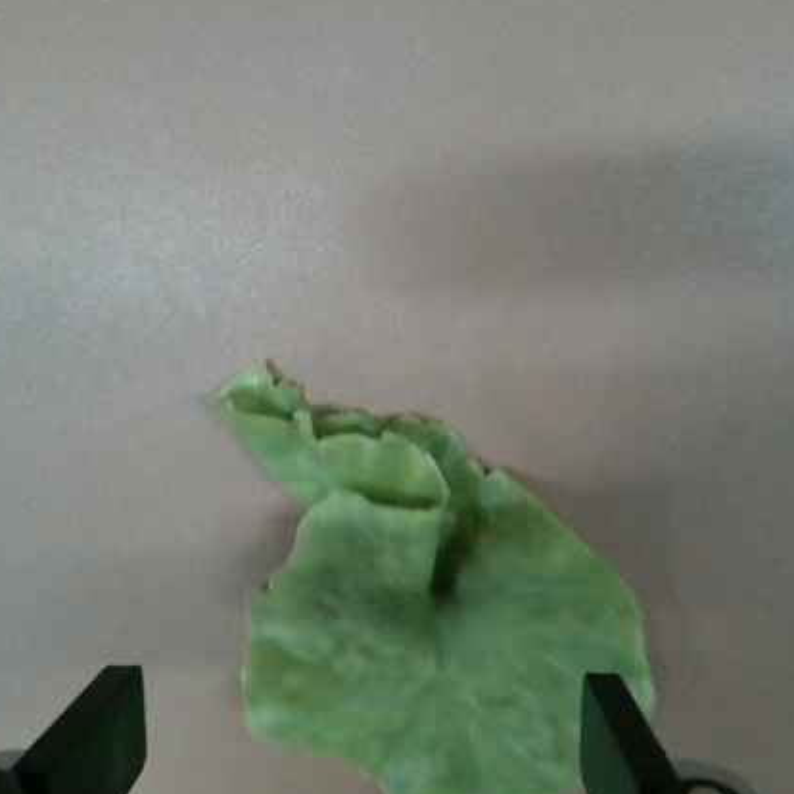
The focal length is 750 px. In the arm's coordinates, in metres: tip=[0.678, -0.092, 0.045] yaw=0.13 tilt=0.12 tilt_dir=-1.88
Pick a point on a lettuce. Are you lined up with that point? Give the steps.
Lettuce: pixel (434, 631)
Spot straight below the gripper: (381, 624)
Gap right in the image ≈ 0.014 m
Gap up in the image ≈ -0.004 m
Image right, in the arm's axes = (cos(yaw), sin(yaw)) = (cos(0.13), sin(0.13)) = (0.992, 0.130)
Image up, in the arm's axes = (-sin(yaw), cos(yaw)) = (-0.130, 0.992)
Move = gap right · image right + gap up · image up = 0.014 · (0.992, 0.130) + (-0.004) · (-0.130, 0.992) = (0.014, -0.002) m
New position = tip + move = (0.678, -0.092) + (0.014, -0.002) = (0.692, -0.094) m
Distance to move = √(0.014² + (-0.002)²) = 0.014 m
Lined up (within 0.02 m)? 0.014 < 0.02, so yes
